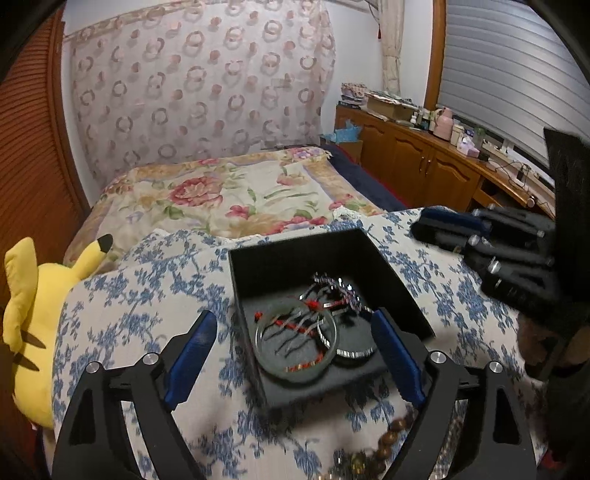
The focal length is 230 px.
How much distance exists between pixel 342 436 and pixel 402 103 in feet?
5.986

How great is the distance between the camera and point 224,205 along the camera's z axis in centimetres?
84.3

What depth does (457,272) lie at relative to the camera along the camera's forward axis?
0.255 metres

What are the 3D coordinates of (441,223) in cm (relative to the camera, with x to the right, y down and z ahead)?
(10.7, -2.0, 13.9)

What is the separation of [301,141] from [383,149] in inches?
30.46

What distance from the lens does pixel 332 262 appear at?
8.95 inches

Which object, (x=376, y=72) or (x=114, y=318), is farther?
(x=376, y=72)

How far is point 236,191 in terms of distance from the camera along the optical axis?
36.47 inches

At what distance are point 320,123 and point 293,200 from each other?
147.7 cm

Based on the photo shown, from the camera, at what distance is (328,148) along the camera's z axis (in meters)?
1.328

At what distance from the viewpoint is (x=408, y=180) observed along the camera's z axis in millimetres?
1389

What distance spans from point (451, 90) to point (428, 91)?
0.687 feet

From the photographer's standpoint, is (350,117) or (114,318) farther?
(350,117)

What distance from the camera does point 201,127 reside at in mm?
1555

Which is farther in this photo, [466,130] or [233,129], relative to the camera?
[233,129]

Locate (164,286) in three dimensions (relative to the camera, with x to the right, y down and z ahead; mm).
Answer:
(-144, 39, 220)

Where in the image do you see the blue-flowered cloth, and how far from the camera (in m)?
[121,313], 0.187 m

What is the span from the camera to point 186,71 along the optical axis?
1.182 m
